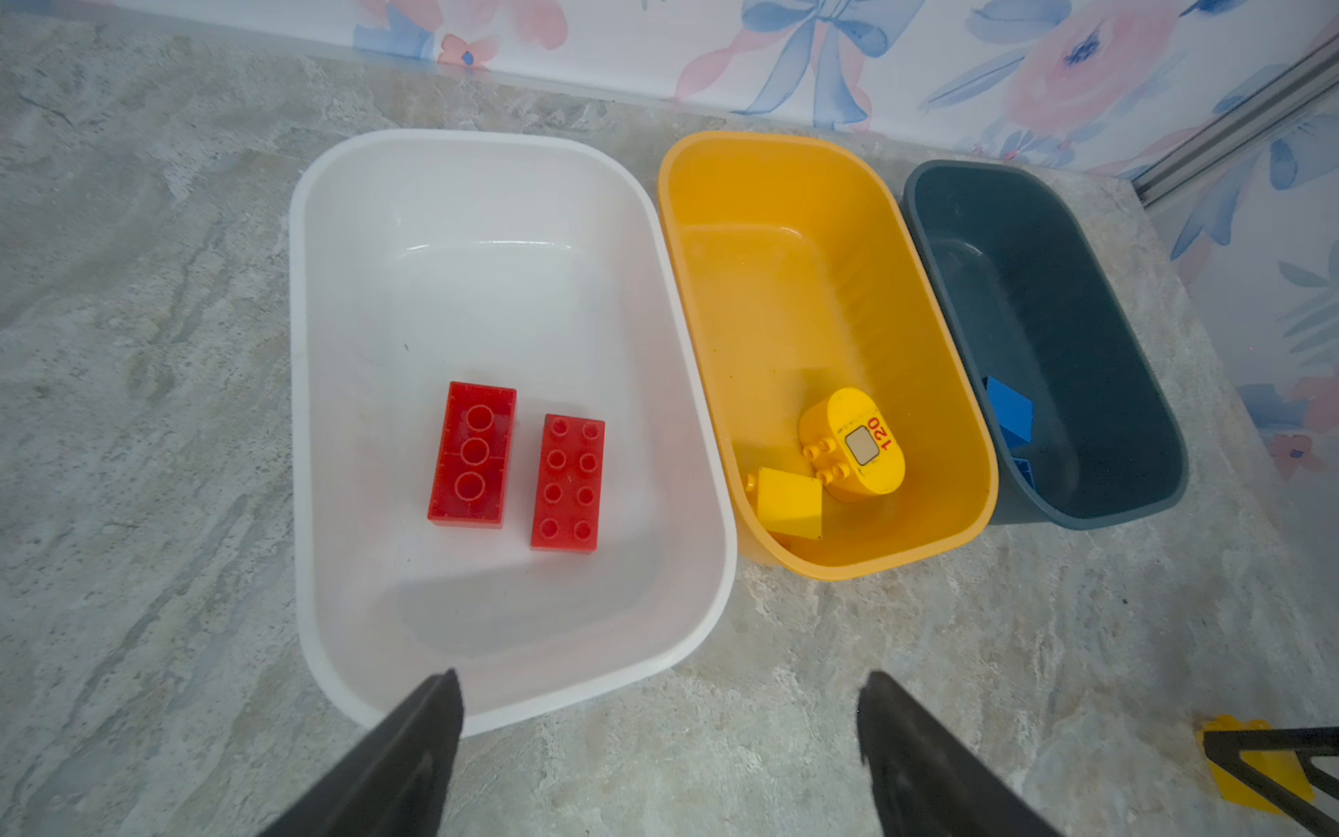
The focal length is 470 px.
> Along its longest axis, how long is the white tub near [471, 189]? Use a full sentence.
From one end to the other, the white tub near [471, 189] is roughly 9.7 inches.
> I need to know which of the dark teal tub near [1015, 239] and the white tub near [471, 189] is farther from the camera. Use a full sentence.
Between the white tub near [471, 189] and the dark teal tub near [1015, 239], the one that lies farther from the camera is the dark teal tub.
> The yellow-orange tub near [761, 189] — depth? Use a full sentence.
The distance from the camera to the yellow-orange tub near [761, 189] comes out to 12.5 inches.
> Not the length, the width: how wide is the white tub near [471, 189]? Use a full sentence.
The width across the white tub near [471, 189] works out to 6.5 inches.
